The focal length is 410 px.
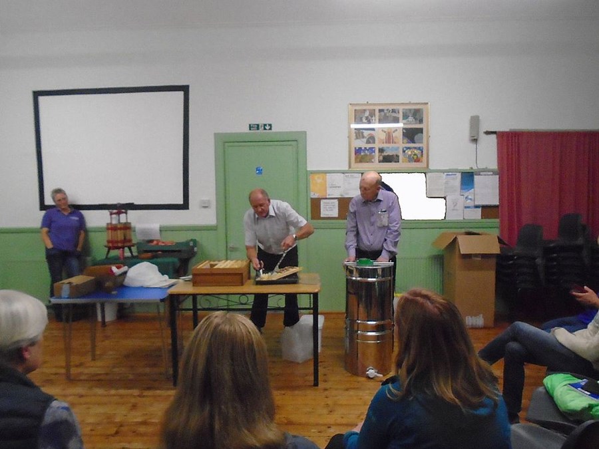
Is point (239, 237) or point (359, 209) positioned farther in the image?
point (239, 237)

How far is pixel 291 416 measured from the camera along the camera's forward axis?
8.89 feet

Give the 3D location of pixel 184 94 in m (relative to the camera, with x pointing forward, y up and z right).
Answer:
(5.01, 1.61, -1.43)

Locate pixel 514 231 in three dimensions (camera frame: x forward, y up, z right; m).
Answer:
(4.88, -0.08, 2.59)

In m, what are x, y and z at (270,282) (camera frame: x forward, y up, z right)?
(3.16, -0.45, -0.23)

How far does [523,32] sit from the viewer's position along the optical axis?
15.9 ft

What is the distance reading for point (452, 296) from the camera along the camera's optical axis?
4570mm

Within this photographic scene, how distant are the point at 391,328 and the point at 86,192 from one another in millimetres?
4123

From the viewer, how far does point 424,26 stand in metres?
4.86

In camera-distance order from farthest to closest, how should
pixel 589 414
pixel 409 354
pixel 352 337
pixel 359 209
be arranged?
pixel 359 209 > pixel 352 337 > pixel 589 414 > pixel 409 354

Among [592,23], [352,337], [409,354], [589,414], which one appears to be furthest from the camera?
[592,23]

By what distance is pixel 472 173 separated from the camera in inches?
194

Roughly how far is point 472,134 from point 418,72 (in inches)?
39.2

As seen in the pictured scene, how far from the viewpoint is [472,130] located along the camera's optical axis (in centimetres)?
487

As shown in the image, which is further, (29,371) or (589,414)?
(589,414)

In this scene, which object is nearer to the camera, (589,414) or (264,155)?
(589,414)

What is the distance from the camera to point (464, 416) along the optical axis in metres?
1.10

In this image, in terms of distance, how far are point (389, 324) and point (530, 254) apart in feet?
7.06

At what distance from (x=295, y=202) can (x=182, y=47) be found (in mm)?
2365

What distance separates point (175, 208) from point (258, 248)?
168 centimetres

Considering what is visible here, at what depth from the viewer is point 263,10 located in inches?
181

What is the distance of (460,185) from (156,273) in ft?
11.9

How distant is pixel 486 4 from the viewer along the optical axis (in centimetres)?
450
